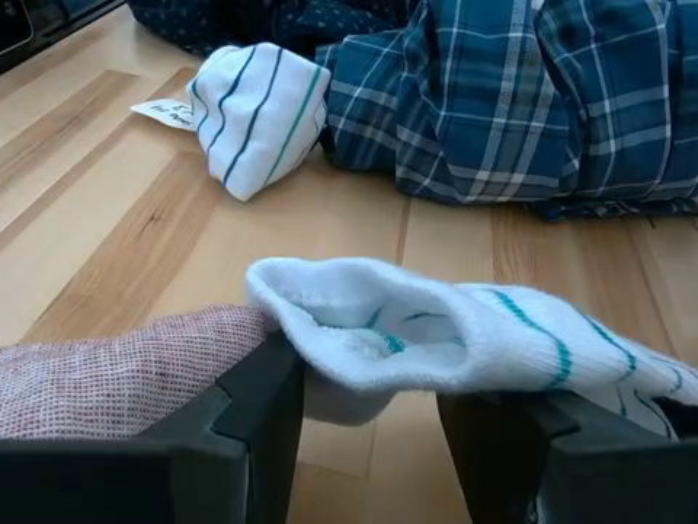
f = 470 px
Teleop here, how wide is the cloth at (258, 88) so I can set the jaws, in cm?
7.1
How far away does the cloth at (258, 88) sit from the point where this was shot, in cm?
23.8
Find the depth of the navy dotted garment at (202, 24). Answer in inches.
13.8
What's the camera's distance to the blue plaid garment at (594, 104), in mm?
214
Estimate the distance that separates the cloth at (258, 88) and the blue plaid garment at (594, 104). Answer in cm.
15.9
